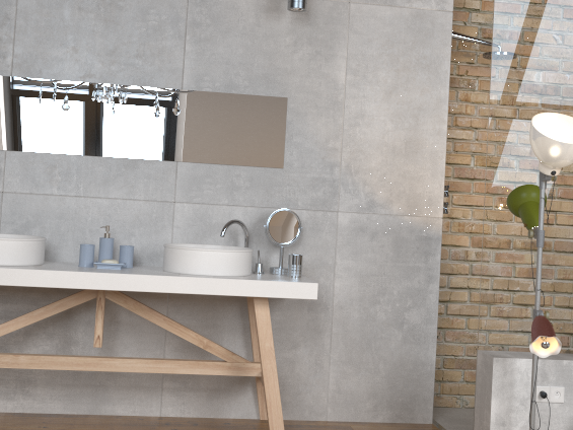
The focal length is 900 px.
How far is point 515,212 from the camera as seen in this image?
4107 mm

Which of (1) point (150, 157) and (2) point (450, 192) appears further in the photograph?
(2) point (450, 192)

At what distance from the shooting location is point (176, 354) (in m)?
4.70

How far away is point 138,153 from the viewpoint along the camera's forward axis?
465cm

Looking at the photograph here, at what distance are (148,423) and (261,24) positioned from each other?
2123 millimetres

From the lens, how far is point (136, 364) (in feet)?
14.4

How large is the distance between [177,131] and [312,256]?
97 cm

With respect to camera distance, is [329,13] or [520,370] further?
[329,13]

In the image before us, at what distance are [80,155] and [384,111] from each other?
5.32 feet

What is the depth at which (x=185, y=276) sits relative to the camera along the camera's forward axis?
4.16m

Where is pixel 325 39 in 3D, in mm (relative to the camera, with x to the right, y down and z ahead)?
(207, -943, 4774)

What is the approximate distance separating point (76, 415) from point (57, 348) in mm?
349

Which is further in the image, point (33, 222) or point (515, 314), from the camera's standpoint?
point (33, 222)

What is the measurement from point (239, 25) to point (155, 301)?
1509 mm

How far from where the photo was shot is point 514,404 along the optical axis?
4.06m

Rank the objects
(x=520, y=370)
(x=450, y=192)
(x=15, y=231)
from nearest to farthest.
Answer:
(x=520, y=370)
(x=15, y=231)
(x=450, y=192)

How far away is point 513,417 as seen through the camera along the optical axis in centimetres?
406

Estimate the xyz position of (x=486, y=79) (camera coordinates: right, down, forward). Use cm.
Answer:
(120, -81, 534)

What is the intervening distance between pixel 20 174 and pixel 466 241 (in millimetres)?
2553

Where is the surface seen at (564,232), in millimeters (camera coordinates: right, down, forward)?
(1329, 84, 4303)

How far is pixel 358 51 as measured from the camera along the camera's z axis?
15.8 feet

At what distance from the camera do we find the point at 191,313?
470 centimetres

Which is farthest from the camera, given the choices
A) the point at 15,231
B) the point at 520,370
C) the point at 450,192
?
the point at 450,192
